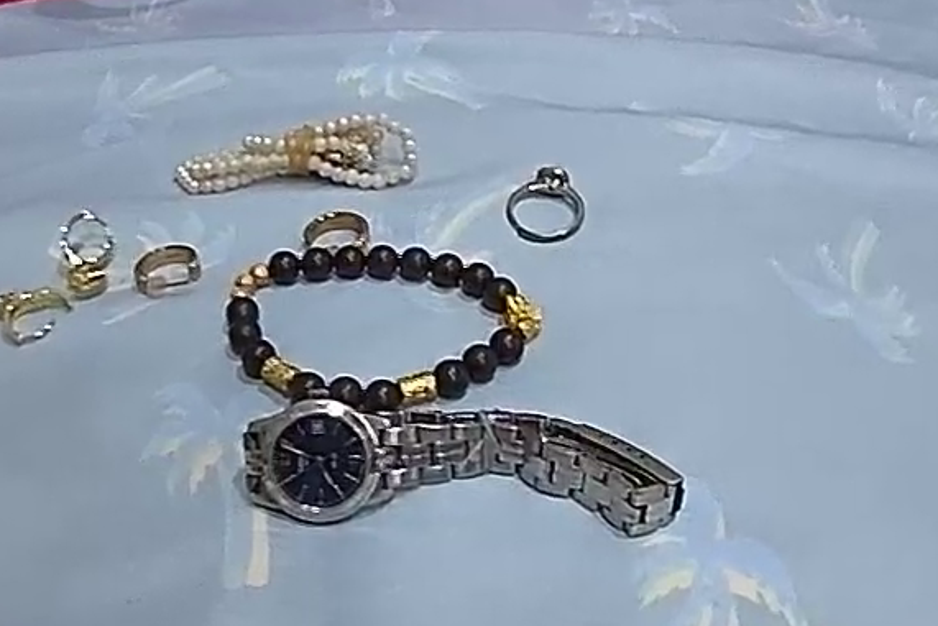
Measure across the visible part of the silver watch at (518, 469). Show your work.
Physical size: about 8.6 cm
Edge pixels: (246, 458), (681, 476)
Size in the image = sqrt((681 - 246)^2 + (476 - 458)^2) = 435 px
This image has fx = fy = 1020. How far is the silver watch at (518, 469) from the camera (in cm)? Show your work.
Depth = focal length * physical size / size in the image = 1020 * 8.6 / 435 = 20.2 cm
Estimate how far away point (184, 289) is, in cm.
25.0
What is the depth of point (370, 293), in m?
0.25
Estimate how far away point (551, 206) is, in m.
0.27
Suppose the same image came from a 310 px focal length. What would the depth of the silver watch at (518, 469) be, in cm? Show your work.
Depth = focal length * physical size / size in the image = 310 * 8.6 / 435 = 6.1 cm
